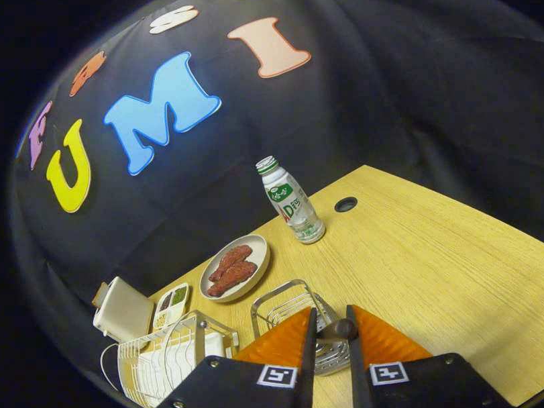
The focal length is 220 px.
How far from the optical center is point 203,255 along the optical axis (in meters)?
0.654

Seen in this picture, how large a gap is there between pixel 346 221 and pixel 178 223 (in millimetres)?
478

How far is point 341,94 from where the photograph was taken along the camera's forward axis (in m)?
0.556

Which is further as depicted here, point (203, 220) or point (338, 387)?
point (203, 220)

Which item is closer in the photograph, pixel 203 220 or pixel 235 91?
pixel 235 91

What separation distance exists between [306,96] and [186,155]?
377mm

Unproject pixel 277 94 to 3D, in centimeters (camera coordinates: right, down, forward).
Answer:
(-0.7, -34.9, 54.5)

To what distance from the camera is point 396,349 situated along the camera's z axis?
6.7 centimetres

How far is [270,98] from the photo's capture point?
548 millimetres

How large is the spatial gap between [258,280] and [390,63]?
757 mm

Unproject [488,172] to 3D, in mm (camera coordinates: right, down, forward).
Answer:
(552, -121, 364)

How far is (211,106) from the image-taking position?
0.540 meters

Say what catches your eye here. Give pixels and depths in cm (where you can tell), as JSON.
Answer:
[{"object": "beige oval plate", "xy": [256, 246], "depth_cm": 50.2}, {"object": "small silver wire basket", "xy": [288, 307]}, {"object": "spoon", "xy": [335, 330]}, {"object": "white wire dish rack", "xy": [164, 362]}, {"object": "white plastic bottle", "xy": [292, 200], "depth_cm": 37.1}, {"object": "light wooden table", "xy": [460, 274], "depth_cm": 16.5}]

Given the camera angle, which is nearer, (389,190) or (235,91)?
(389,190)

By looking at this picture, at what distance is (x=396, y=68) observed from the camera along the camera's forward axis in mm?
467

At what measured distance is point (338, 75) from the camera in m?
0.534

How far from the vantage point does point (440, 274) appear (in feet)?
0.606

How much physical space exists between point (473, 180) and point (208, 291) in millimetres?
763
